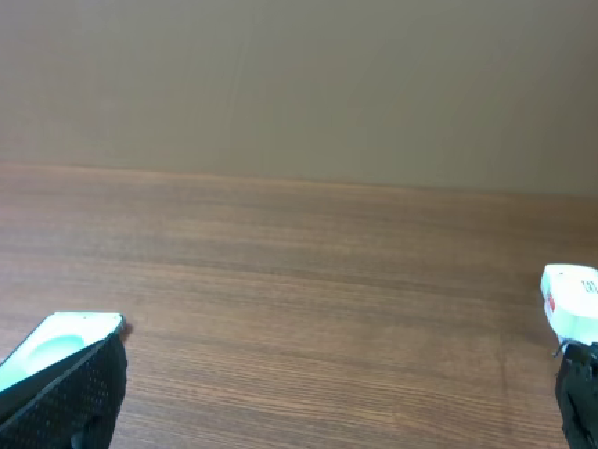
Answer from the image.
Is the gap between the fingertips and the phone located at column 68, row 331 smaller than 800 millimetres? Yes
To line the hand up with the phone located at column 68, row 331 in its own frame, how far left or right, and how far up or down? 222 millimetres left, 175 millimetres down
